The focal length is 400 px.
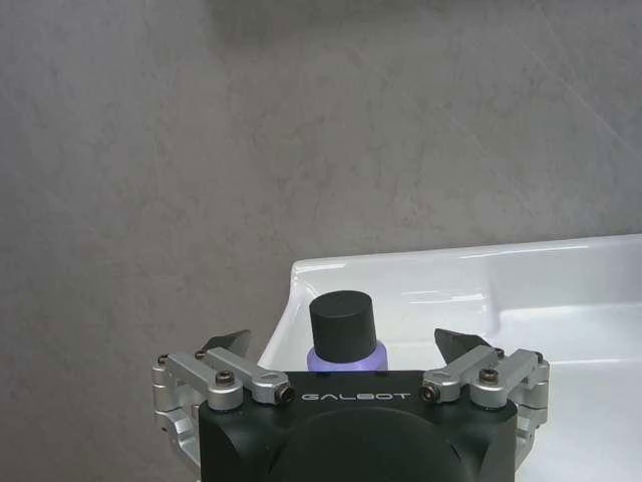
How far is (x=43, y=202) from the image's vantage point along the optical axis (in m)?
0.494

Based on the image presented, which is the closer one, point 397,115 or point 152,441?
point 397,115

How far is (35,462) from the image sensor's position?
0.627 metres

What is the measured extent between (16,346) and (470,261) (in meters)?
0.632

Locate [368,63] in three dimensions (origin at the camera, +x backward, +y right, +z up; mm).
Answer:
(-401, 47, 187)

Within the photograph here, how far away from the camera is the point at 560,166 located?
40.8cm

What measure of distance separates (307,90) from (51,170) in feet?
1.087

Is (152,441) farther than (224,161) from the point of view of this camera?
Yes

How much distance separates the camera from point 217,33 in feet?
1.348

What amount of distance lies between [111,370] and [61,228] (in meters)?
0.209

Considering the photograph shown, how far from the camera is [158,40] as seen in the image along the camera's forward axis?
421 millimetres

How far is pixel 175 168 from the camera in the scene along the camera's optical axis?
18.10 inches

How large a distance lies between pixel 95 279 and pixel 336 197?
0.338 meters

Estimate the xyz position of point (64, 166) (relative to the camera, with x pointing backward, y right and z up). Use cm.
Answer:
(-47.6, -31.5, 9.8)

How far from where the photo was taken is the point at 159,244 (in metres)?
0.491

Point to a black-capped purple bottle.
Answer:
(345, 332)

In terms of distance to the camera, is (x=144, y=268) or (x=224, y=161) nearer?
(x=224, y=161)

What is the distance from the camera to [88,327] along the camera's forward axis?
1.772ft
